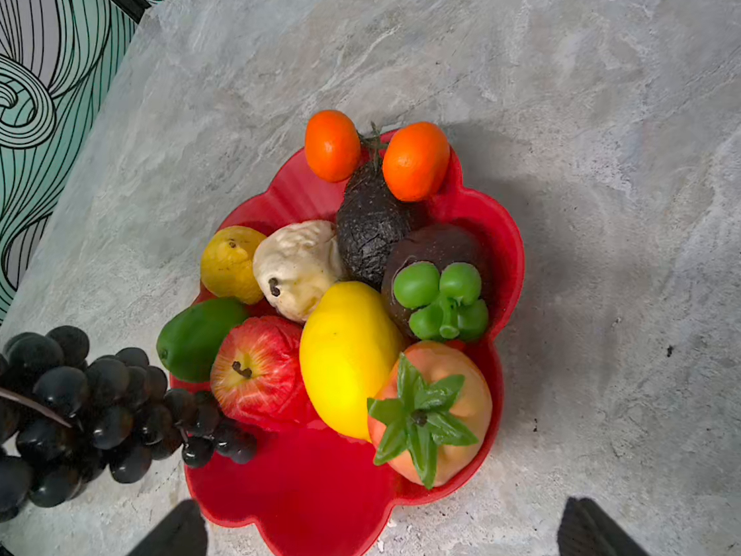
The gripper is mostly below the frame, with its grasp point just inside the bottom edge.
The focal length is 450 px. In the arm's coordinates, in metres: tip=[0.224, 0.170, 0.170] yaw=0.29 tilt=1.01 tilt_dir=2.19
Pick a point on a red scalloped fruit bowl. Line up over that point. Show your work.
Red scalloped fruit bowl: pixel (311, 491)
Going straight down, the gripper lands at: (528, 519)
Offset right in the picture ≈ -0.121 m
Offset up in the picture ≈ 0.012 m
Picture right, in the arm's axes = (cos(yaw), sin(yaw)) = (cos(0.29), sin(0.29)) = (0.958, 0.286)
Picture up, in the arm's axes = (-sin(yaw), cos(yaw)) = (-0.286, 0.958)
Move = offset right × picture right + offset up × picture up = -0.121 × (0.958, 0.286) + 0.012 × (-0.286, 0.958) = (-0.119, -0.023) m
New position = tip + move = (0.224, 0.170) + (-0.119, -0.023) = (0.105, 0.147) m
Distance to move = √((-0.119)² + (-0.023)²) = 0.121 m
Lined up already (within 0.02 m)? 0.121 ≥ 0.02, so no
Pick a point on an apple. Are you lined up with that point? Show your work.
Apple: pixel (259, 386)
Going straight down, the gripper lands at: (528, 519)
Offset right in the picture ≈ -0.135 m
Offset up in the picture ≈ 0.064 m
Picture right, in the arm's axes = (cos(yaw), sin(yaw)) = (cos(0.29), sin(0.29)) = (0.958, 0.286)
Picture up, in the arm's axes = (-sin(yaw), cos(yaw)) = (-0.286, 0.958)
Move = offset right × picture right + offset up × picture up = -0.135 × (0.958, 0.286) + 0.064 × (-0.286, 0.958) = (-0.148, 0.023) m
New position = tip + move = (0.224, 0.170) + (-0.148, 0.023) = (0.076, 0.193) m
Distance to move = √((-0.148)² + 0.023²) = 0.150 m
Lined up (within 0.02 m)? 0.150 ≥ 0.02, so no
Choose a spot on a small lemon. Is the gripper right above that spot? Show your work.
Small lemon: pixel (227, 278)
Going straight down, the gripper lands at: (528, 519)
Offset right in the picture ≈ -0.178 m
Offset up in the picture ≈ 0.141 m
Picture right, in the arm's axes = (cos(yaw), sin(yaw)) = (cos(0.29), sin(0.29)) = (0.958, 0.286)
Picture up, in the arm's axes = (-sin(yaw), cos(yaw)) = (-0.286, 0.958)
Move = offset right × picture right + offset up × picture up = -0.178 × (0.958, 0.286) + 0.141 × (-0.286, 0.958) = (-0.211, 0.084) m
New position = tip + move = (0.224, 0.170) + (-0.211, 0.084) = (0.013, 0.254) m
Distance to move = √((-0.211)² + 0.084²) = 0.227 m
Lined up (within 0.02 m)? 0.227 ≥ 0.02, so no
